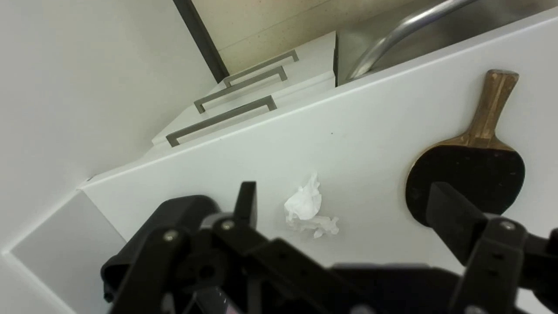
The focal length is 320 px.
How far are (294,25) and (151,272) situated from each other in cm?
123.0

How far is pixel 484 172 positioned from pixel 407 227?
14.7 cm

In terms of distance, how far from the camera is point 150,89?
2.702 feet

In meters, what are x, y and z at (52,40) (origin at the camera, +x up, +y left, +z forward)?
(0.213, 0.413, 0.578)

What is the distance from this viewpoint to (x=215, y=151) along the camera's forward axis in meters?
0.495

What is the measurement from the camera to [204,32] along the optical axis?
1230 mm

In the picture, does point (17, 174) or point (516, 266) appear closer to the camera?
point (516, 266)

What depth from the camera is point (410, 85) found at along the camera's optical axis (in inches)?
16.15

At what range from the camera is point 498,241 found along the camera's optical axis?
0.100 m

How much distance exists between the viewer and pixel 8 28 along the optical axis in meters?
0.506

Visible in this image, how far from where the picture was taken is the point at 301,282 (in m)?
0.081

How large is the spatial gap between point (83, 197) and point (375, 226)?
517 millimetres

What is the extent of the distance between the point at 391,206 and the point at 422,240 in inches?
3.61

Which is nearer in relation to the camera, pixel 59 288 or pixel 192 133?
pixel 59 288

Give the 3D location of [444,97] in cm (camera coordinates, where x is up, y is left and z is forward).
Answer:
(7.9, -21.0, 41.3)

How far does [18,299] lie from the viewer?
450 mm

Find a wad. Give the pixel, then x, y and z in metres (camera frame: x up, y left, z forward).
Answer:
[305, 202], at (-0.070, -0.038, 0.505)

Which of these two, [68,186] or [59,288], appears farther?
[68,186]
